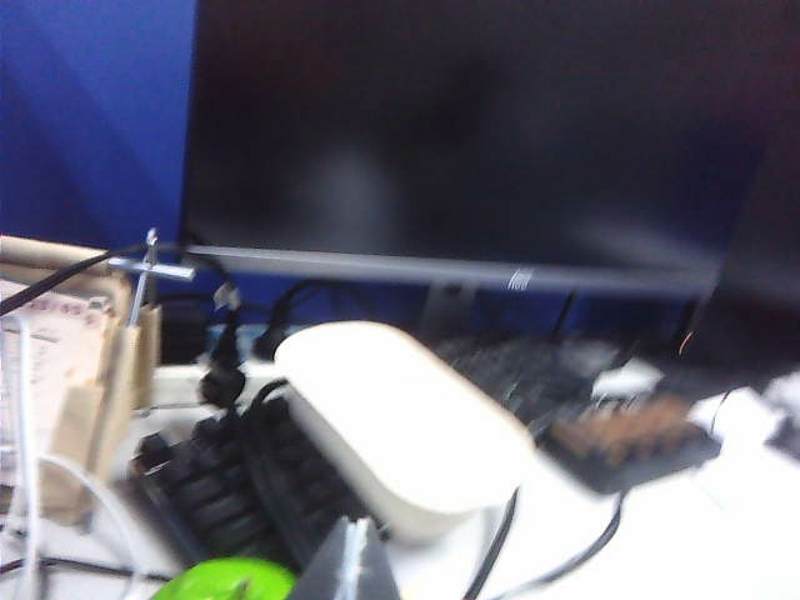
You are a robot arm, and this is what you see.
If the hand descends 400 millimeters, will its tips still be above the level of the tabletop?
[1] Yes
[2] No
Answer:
2
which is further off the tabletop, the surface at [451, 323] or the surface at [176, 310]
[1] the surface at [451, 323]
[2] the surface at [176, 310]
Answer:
2
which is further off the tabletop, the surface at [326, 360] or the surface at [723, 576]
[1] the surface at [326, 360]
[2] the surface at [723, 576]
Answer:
1
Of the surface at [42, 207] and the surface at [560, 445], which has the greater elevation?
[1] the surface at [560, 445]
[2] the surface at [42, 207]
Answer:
2
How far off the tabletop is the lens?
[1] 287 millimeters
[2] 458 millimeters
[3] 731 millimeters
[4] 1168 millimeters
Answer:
1
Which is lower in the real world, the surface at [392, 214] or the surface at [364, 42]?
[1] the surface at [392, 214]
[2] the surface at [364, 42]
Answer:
1
